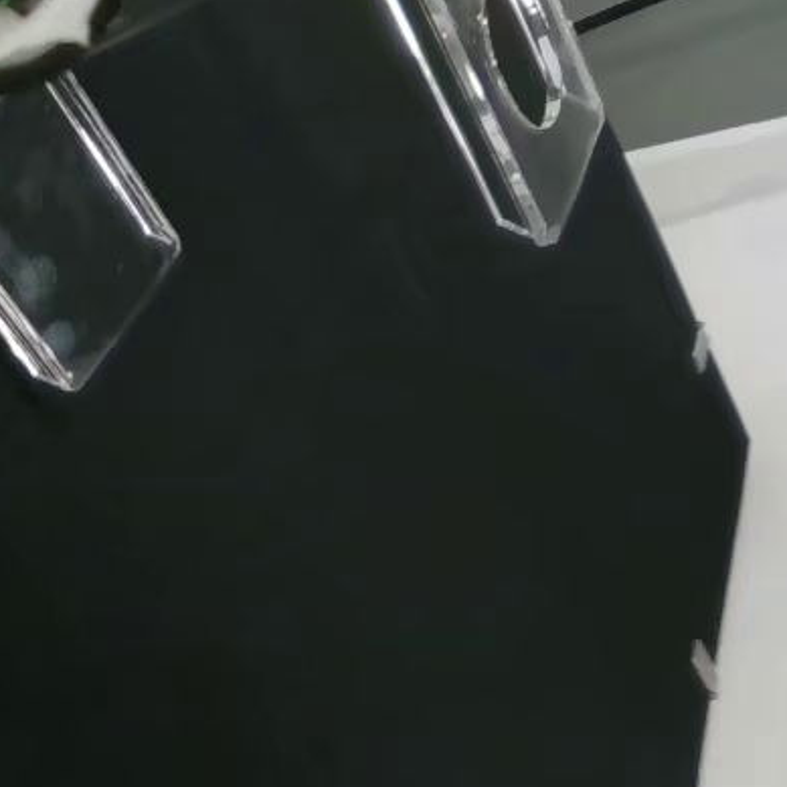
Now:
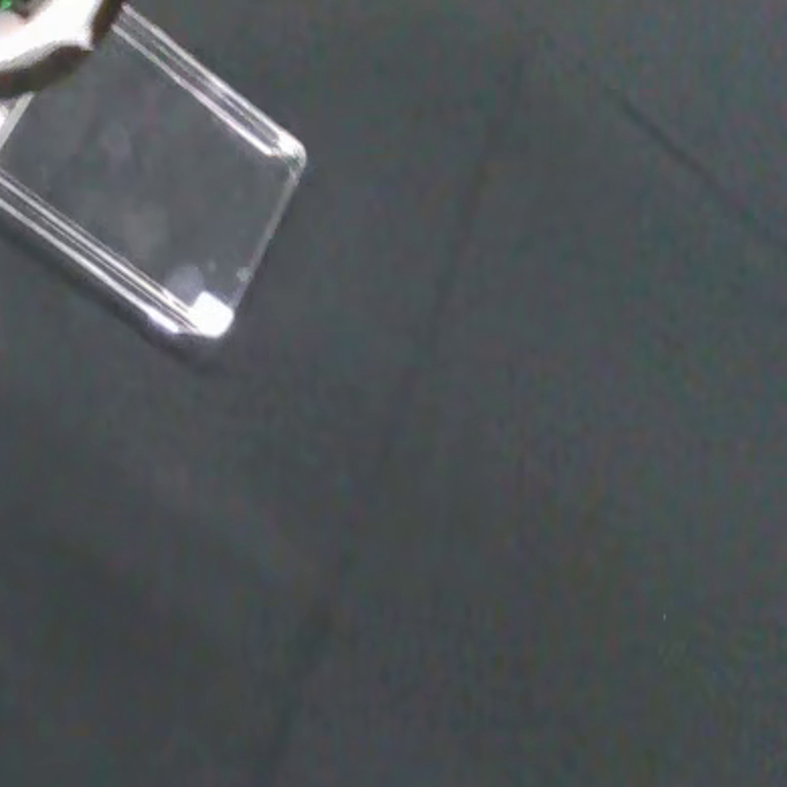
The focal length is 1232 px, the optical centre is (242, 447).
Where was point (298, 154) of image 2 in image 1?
[173, 243]
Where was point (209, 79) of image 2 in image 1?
[117, 155]
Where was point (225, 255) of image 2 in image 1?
[97, 321]
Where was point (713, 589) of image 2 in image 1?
[398, 707]
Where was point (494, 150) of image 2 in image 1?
[324, 285]
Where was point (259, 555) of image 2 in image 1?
[62, 603]
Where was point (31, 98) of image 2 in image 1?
out of view
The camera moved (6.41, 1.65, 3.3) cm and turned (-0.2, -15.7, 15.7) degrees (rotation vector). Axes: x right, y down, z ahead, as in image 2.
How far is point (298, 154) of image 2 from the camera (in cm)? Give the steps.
Same point in image 1: (173, 243)
Lens distortion: small
With the camera's turn undone = (173, 243) rotated by (0.2, 15.7, -15.7) degrees = (456, 215)
Parallax in x = 456 - 298 = 158 px
Pixels from centre = 456 - 242 = 214 px
Depth = (focal length * move right - pixels from centre * move ahead) / parallax = (1232 * 6.41 - 214 * 3.3) / 158 = (7897.12 - 706.2) / 158 = 7190.92 / 158 = 45.5 cm
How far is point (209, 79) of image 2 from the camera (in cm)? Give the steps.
Same point in image 1: (117, 155)
Lens distortion: small
With the camera's turn undone = (117, 155) rotated by (0.2, 15.7, -15.7) degrees = (377, 149)
Parallax in x = 377 - 209 = 168 px
Pixels from centre = 377 - 242 = 135 px
Depth = (focal length * move right - pixels from centre * move ahead) / parallax = (1232 * 6.41 - 135 * 3.3) / 168 = (7897.12 - 445.5) / 168 = 7451.62 / 168 = 44.4 cm
